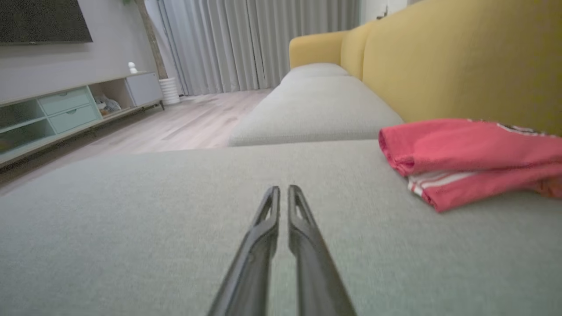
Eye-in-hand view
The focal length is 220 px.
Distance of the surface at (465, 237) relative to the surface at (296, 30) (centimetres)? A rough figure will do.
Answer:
364cm
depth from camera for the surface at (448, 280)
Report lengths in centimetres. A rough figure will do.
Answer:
17cm
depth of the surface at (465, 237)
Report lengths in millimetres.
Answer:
198mm
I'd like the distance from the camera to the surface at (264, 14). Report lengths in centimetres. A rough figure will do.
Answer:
307cm
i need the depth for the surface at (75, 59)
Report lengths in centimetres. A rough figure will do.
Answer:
206cm
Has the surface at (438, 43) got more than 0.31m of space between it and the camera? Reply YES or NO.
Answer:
YES
